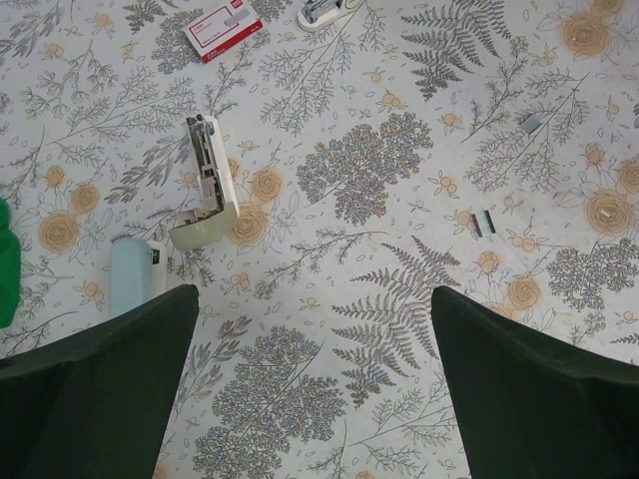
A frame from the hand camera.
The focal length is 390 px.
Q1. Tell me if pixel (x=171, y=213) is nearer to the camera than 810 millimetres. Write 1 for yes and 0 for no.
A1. 1

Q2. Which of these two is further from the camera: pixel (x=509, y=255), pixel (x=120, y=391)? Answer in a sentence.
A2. That's pixel (x=509, y=255).

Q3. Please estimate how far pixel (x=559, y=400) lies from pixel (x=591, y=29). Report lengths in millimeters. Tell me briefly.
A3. Looks like 430 millimetres.

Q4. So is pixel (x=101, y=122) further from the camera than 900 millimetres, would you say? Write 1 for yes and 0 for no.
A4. 0

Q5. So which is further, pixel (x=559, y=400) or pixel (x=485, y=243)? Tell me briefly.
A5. Probably pixel (x=485, y=243).

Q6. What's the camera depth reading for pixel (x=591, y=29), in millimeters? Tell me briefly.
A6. 364 millimetres from the camera.

